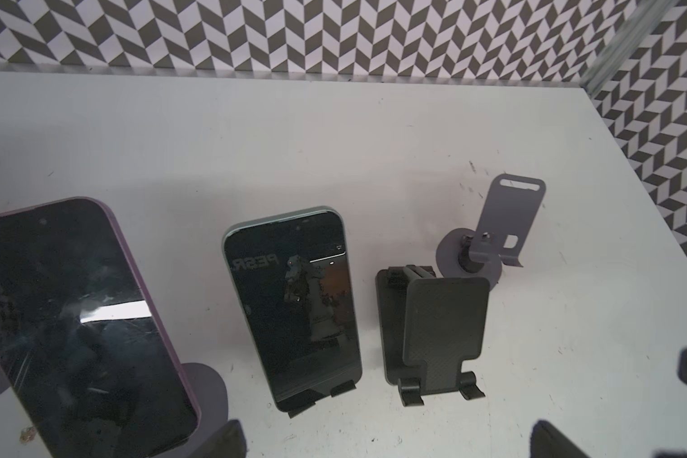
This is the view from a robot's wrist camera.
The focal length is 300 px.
Prompt: To tow the empty grey stand at [499, 230] toward the nearer side edge of the picture, do you pull it right?
Response: yes

Prompt: If this photo were rotated 180 degrees, which side would the empty grey stand at [499, 230] be on, right or left?
Response: left

